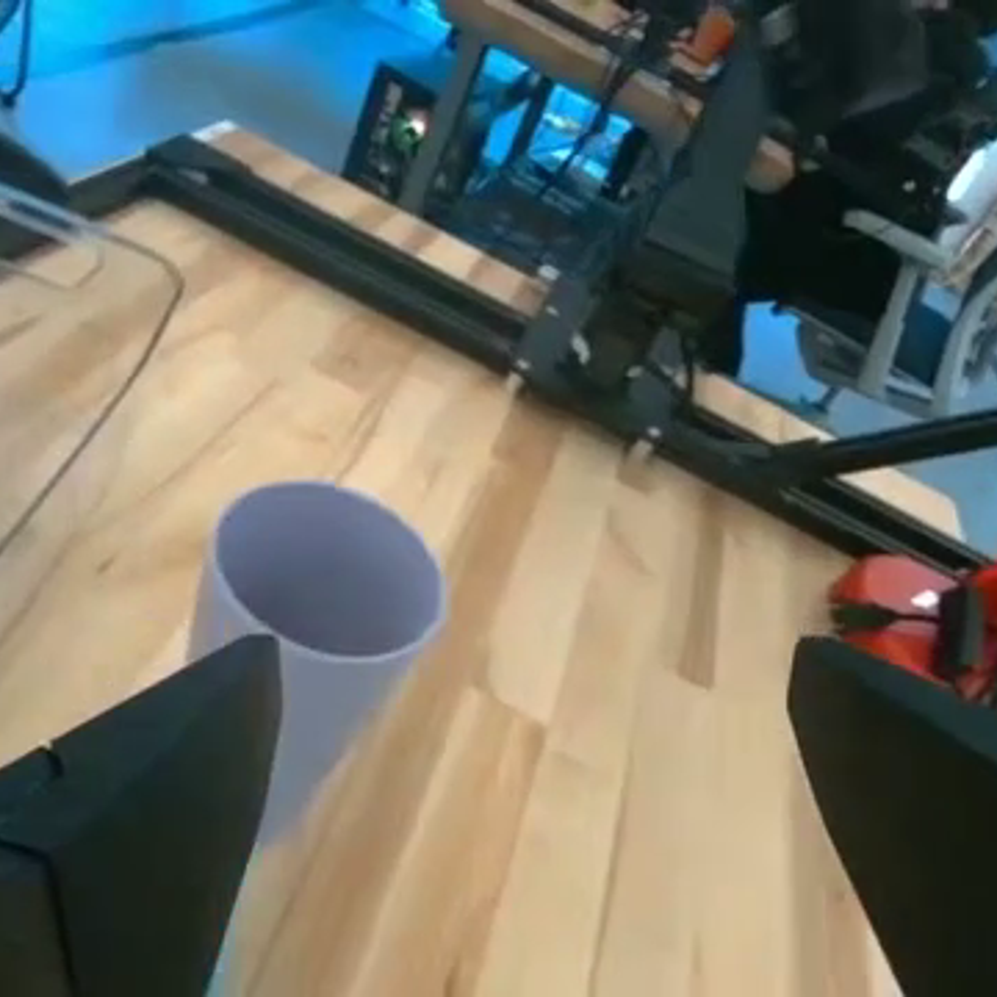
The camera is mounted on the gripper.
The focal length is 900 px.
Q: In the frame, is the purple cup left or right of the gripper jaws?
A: left
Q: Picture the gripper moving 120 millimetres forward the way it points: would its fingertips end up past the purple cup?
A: No.
